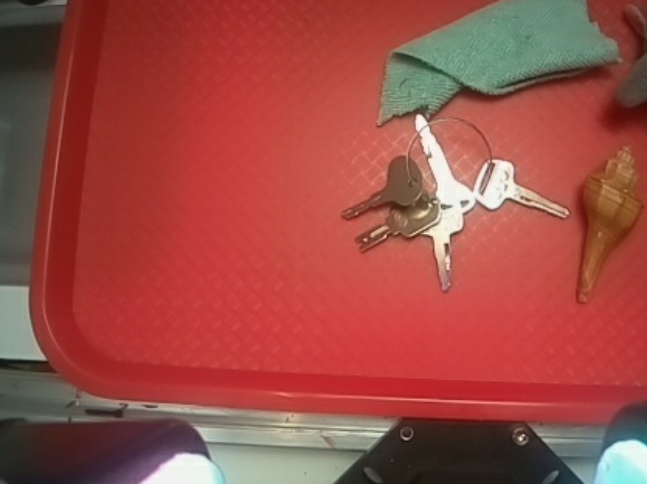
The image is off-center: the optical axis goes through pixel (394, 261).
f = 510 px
**Question:** What is the camera-relative position of the tan spiral seashell, in cm, with the axes x forward, y left, z up?
**Answer:** 27.6, -11.4, 2.3

